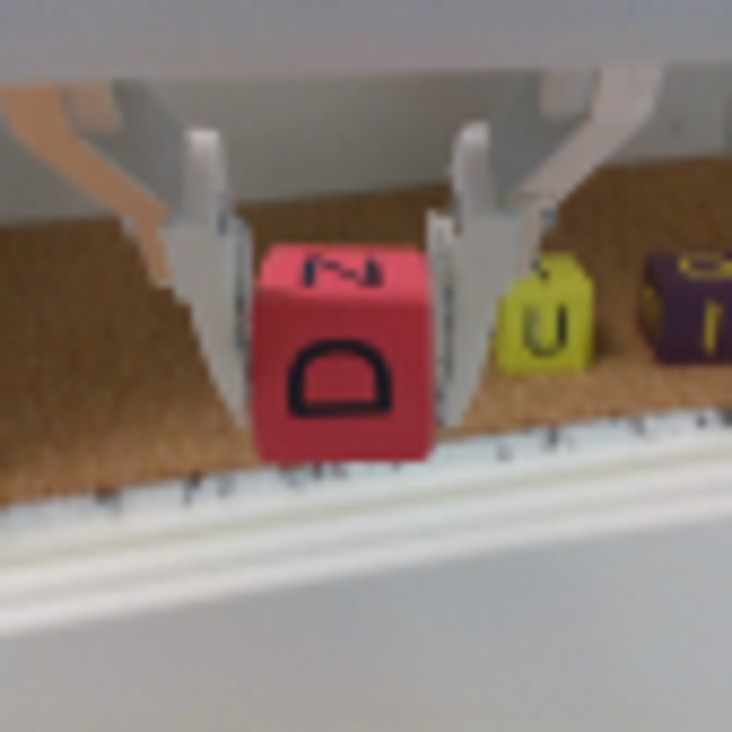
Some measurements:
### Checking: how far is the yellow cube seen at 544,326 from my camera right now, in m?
~0.342 m.

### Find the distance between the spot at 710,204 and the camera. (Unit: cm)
~49.2 cm.

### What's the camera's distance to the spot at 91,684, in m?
~0.271 m.

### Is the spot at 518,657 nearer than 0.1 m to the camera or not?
No.

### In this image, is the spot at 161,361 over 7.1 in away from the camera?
Yes.

